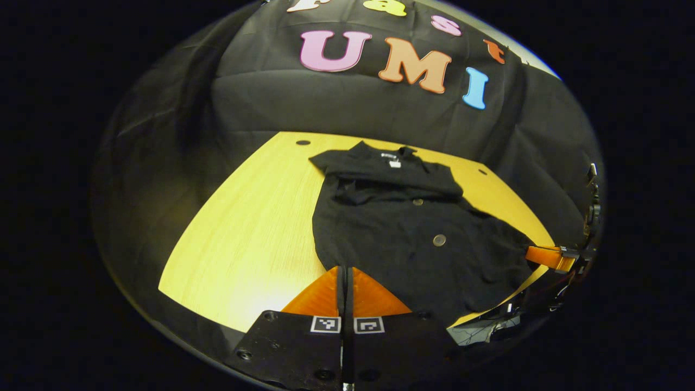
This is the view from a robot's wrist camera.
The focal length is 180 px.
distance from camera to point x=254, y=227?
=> 9.8 inches.
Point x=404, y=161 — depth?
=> 20.5 inches.
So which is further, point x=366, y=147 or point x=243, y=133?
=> Point x=243, y=133.
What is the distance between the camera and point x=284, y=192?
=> 13.2 inches.
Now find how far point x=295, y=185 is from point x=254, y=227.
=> 5.7 inches.
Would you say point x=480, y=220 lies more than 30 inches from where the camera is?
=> No.
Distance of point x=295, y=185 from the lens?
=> 14.2 inches.
